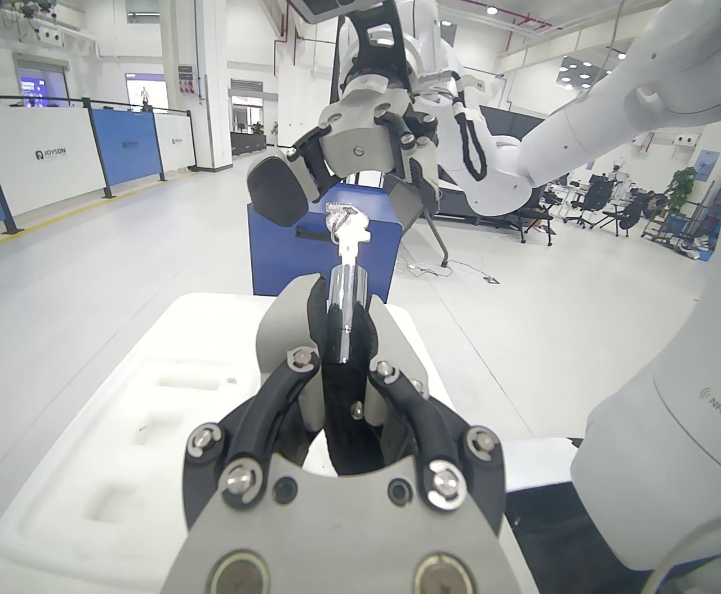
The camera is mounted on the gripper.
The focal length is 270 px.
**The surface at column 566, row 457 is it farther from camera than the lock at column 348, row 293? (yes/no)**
Yes.

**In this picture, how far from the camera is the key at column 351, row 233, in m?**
0.144

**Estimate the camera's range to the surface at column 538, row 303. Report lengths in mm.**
2216

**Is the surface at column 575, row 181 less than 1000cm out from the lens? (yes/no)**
Yes.

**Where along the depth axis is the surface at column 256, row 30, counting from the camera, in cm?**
523.5

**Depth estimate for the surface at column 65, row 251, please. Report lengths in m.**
2.034

